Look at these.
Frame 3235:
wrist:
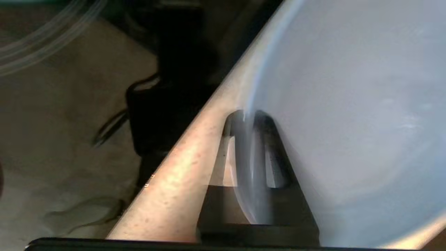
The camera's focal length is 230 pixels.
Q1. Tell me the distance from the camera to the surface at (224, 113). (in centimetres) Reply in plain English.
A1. The surface at (224, 113) sits about 12.9 centimetres away.

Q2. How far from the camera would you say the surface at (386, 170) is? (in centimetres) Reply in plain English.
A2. Close to 16.9 centimetres.

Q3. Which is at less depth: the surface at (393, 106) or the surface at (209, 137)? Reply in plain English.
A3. The surface at (209, 137) is the nearer one.

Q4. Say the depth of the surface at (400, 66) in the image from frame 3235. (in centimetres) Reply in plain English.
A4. I'd say 14.6 centimetres.

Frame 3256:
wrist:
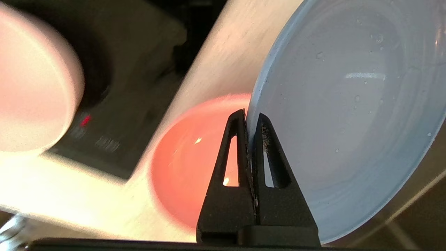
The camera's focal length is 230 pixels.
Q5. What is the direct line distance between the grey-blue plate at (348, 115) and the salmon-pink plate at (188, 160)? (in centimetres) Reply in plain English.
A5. Looks like 17.2 centimetres.

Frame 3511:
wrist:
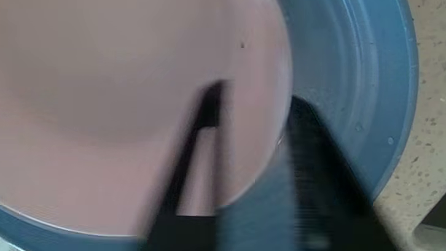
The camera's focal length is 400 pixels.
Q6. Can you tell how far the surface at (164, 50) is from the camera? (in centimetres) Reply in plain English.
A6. Somewhere near 16.7 centimetres.

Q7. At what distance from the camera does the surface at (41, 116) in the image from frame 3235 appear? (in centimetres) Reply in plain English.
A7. Close to 10.7 centimetres.

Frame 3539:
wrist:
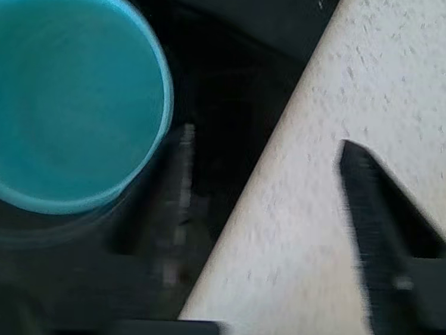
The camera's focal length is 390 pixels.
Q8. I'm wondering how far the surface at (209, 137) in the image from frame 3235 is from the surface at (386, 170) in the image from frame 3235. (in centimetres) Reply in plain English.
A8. The distance is about 14.0 centimetres.

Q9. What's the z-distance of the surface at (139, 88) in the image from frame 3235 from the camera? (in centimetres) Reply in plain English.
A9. Looks like 11.6 centimetres.

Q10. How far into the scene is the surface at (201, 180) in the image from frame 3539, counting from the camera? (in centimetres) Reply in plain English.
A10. About 24.7 centimetres.

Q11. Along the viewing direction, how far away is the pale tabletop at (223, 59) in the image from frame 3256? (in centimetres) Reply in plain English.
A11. It's about 22.8 centimetres away.

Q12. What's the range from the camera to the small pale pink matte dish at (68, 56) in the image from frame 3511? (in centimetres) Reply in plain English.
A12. I'd estimate 17.3 centimetres.

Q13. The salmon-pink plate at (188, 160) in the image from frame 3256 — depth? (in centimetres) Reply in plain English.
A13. Estimated at 26.5 centimetres.

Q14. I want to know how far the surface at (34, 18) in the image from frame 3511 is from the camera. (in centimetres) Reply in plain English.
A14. 16.1 centimetres.

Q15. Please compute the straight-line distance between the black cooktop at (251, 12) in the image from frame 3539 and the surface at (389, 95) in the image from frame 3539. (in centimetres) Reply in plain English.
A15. Around 10.5 centimetres, point to point.

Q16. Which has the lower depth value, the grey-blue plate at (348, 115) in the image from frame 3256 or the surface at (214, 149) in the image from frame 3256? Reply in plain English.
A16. Looks like the grey-blue plate at (348, 115) in the image from frame 3256.

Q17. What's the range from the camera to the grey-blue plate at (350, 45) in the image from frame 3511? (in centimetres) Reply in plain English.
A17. Looks like 16.3 centimetres.

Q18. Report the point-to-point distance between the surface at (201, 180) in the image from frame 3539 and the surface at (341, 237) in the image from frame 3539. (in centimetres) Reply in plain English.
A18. About 10.1 centimetres apart.

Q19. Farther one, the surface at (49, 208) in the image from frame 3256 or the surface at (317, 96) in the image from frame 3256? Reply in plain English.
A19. The surface at (49, 208) in the image from frame 3256.

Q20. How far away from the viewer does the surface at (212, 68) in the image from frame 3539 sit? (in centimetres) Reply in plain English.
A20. It's roughly 24.3 centimetres from the lens.

